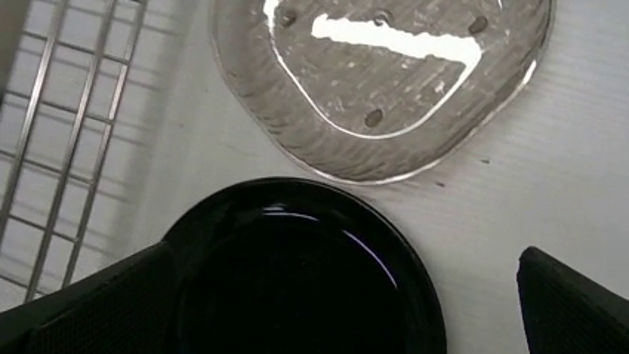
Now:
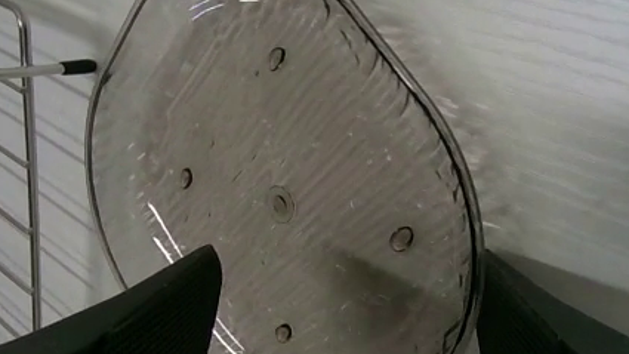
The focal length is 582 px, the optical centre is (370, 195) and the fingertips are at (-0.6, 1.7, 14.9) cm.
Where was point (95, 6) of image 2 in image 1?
out of view
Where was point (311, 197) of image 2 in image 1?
[406, 11]
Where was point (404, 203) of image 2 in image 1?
[481, 2]
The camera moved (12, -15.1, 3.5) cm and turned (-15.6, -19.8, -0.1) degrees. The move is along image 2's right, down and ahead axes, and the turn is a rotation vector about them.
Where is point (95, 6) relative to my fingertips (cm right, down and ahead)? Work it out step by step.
In image 1: out of view, so can't triangulate
Depth by eye ~ 22.1 cm
Right of the camera ~ -10.6 cm
Down from the camera ~ -7.2 cm
From the fingertips = (right, down, depth) - fingertips = (-10.6, -7.2, 22.1) - (-0.6, 1.7, 14.9) = (-10.0, -8.9, 7.2) cm
Would the fingertips close on that exact spot? no
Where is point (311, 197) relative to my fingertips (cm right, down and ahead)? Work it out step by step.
In image 1: (406, 11)
Lens distortion: small
Corrected for the turn = (406, 11) rotated by (15.6, 19.8, 0.1) degrees = (645, -216)
Disparity in y = -216 - 197 = -413 px
Pixels from centre = -216 - 195 = -411 px
Depth = (focal length * move down - pixels from centre * move ahead) / disparity = (582 * (-15.1) - (-411) * 3.5) / (-413) = (-8788.2 - (-1438.5)) / (-413) = -7349.7 / (-413) = 17.8 cm
Right of the camera = (x - centre x) * depth / focal length = (311 - 370) * 17.8 / 582 = -1.8 cm
Down from the camera = (y - centre y) * depth / focal length = (197 - 195) * 17.8 / 582 = 0.1 cm
From the fingertips = (right, down, depth) - fingertips = (-1.8, 0.1, 17.8) - (-0.6, 1.7, 14.9) = (-1.2, -1.6, 2.9) cm
Would the fingertips close on that exact spot? no
